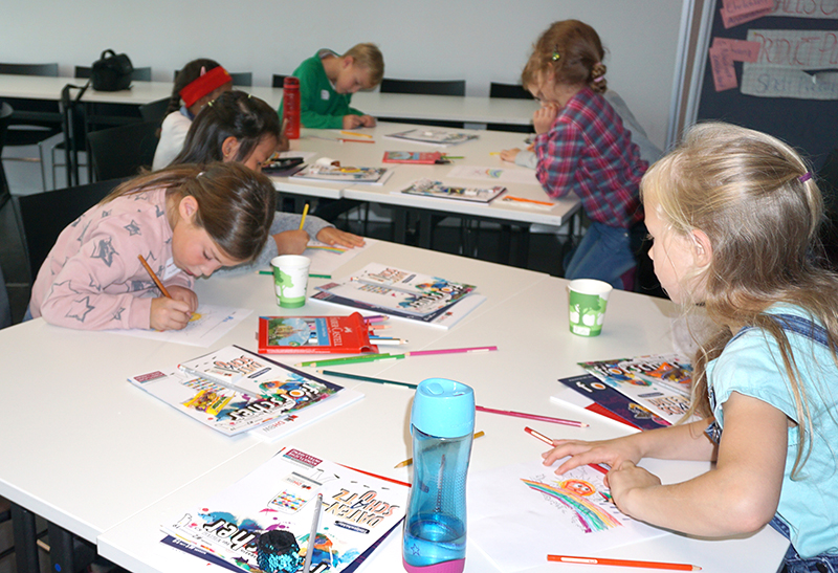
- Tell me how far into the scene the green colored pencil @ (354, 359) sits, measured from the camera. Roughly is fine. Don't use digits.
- one hundred fifty-six centimetres
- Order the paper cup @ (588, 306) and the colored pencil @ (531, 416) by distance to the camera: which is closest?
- the colored pencil
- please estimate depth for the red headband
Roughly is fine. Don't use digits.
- two hundred sixty-two centimetres
